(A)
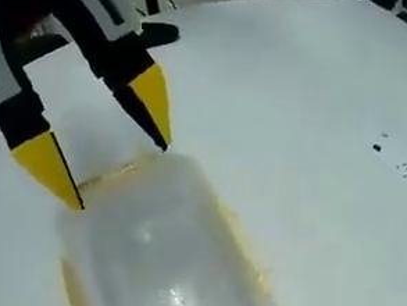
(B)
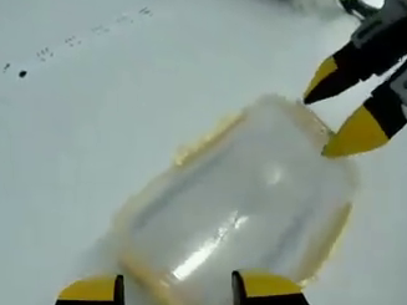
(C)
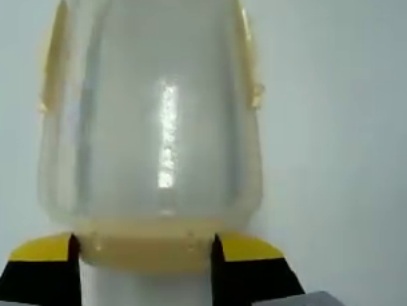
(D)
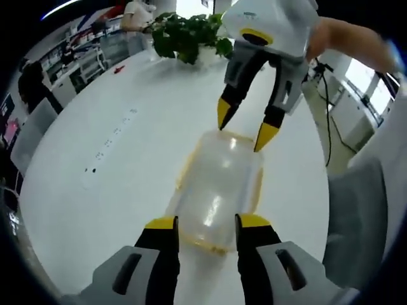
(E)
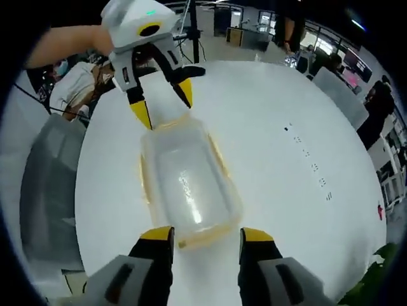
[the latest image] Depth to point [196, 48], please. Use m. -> Roughly 0.629m
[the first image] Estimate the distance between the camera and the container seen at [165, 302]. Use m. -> Roughly 0.210m
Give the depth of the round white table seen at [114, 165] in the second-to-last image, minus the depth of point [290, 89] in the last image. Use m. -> -0.167m
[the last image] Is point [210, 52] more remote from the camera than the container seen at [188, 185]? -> Yes
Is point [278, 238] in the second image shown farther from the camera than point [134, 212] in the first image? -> No
